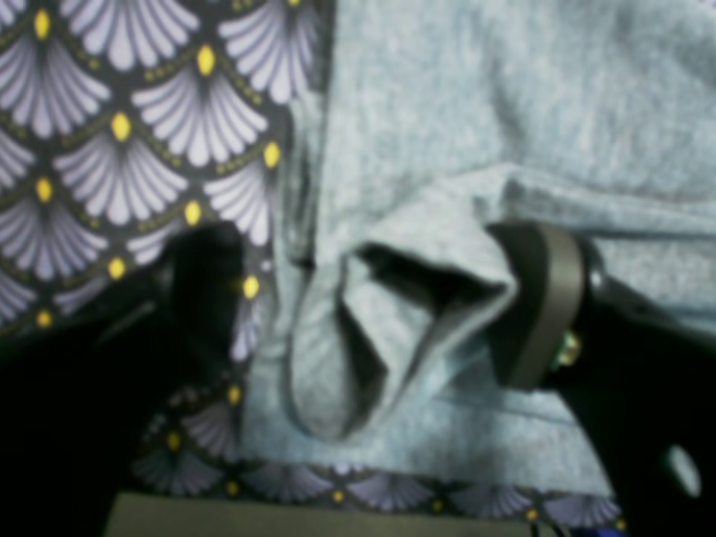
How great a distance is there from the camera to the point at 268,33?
0.338ft

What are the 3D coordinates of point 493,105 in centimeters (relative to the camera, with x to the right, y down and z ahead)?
(3.8, -4.5, 11.3)

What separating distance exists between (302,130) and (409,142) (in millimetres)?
29

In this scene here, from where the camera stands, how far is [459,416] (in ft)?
0.445

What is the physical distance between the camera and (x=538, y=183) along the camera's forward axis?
116 millimetres

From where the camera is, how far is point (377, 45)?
104 mm

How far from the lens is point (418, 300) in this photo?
0.332 feet

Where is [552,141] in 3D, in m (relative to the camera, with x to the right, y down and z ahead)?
(0.055, -0.036, 0.114)

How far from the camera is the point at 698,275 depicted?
11.1 cm

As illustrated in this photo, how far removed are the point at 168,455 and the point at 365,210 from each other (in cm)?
11.2

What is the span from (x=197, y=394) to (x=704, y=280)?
15.8cm

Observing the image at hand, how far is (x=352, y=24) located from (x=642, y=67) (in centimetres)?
8.0

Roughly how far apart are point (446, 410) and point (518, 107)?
0.316ft

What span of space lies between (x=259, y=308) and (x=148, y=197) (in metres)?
0.045

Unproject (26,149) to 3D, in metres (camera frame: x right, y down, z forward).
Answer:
(-0.089, -0.032, 0.109)

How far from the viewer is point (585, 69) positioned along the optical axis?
0.357 ft

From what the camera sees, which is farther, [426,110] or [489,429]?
[489,429]

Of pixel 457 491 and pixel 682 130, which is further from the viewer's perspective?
pixel 457 491

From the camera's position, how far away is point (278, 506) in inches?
5.96

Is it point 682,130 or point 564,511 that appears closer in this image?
point 682,130

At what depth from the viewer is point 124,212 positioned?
11.5 cm
